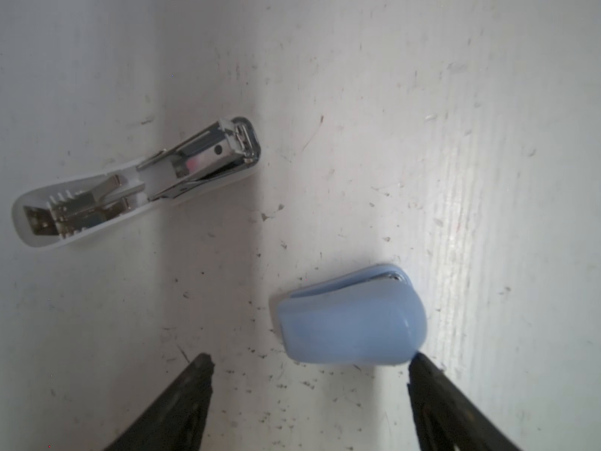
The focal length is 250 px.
**In Hebrew reading order, which of the rounded blue cap at x=351, y=317 or the stapler at x=136, y=183 would be read first?**
The rounded blue cap

**After a quarter turn to the left, which edge would the stapler at x=136, y=183 be closer to, the top or bottom?**
Bottom

